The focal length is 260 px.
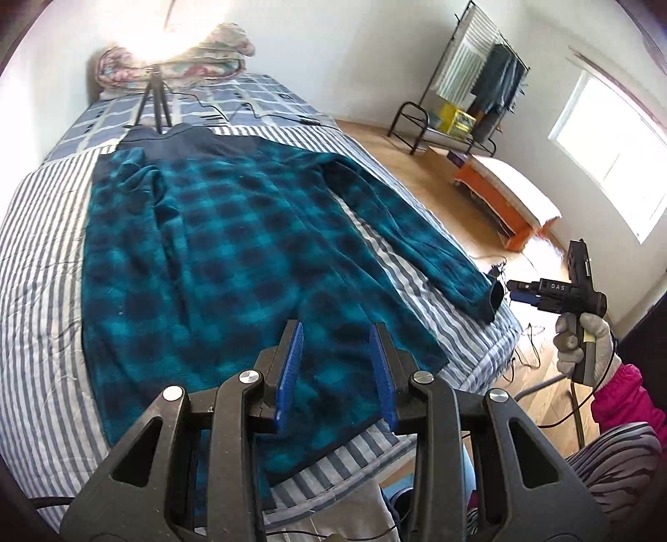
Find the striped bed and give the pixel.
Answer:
(38, 259)

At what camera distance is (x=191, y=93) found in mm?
753

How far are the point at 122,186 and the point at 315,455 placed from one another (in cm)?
43.2

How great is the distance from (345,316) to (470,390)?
0.21 meters

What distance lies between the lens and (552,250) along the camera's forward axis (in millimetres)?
2019

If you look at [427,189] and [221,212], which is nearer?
[221,212]

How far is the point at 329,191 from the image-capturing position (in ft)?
1.60

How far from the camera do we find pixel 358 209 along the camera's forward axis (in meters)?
0.47

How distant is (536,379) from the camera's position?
0.79 meters

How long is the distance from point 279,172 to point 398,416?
0.48 m

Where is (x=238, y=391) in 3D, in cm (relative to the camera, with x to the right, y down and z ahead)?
(-2.9, 3.9, 6.9)

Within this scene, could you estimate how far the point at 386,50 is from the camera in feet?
5.08

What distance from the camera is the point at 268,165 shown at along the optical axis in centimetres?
48.0

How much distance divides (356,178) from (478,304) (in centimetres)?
34.2

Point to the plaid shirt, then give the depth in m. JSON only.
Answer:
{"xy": [217, 259], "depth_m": 0.305}

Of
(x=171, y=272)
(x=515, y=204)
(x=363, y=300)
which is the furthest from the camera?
(x=515, y=204)

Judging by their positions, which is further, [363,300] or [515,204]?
[515,204]

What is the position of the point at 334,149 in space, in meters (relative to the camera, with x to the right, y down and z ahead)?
(0.004, -0.316, 0.657)

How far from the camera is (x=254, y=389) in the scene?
7.2 cm
